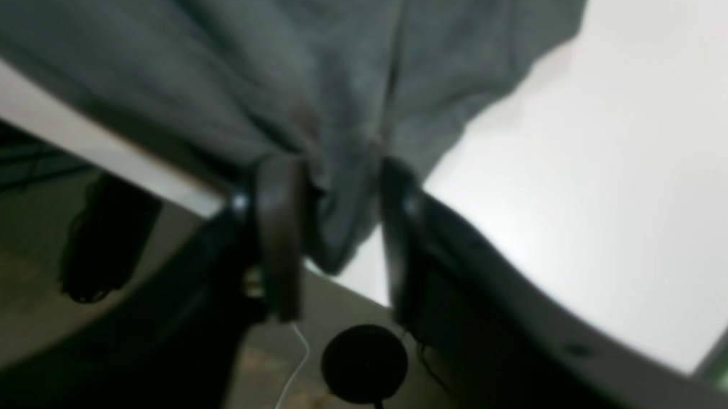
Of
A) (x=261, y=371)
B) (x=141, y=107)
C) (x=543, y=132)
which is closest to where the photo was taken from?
(x=141, y=107)

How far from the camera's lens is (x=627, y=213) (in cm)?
16.0

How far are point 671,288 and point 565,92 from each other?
98 millimetres

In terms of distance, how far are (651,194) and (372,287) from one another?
0.11 metres

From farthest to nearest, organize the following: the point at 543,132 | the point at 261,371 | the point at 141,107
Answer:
the point at 261,371
the point at 543,132
the point at 141,107

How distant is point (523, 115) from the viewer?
14.4 centimetres

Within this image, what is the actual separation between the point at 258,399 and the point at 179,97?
101.2 cm

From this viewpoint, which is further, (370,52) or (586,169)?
(586,169)

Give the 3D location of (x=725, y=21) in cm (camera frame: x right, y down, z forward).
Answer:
(12.9, -6.6, 14.9)

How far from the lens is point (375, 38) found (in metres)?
0.11

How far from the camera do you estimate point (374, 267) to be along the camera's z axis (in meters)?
0.15

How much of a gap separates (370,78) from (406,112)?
14 mm

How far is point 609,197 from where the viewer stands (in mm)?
157

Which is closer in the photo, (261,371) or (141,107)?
(141,107)

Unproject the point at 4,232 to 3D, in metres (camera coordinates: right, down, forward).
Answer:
(-0.748, 0.058, 0.774)

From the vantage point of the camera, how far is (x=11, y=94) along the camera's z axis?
103mm

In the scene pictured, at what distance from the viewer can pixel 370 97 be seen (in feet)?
0.36

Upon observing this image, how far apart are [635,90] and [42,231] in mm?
1004

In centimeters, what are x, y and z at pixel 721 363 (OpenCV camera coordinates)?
(16.2, 7.2, 18.4)

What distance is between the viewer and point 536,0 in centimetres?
11.8

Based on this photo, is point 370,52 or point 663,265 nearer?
point 370,52

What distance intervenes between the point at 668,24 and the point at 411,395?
3.406ft

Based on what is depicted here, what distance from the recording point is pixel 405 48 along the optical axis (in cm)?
11.4
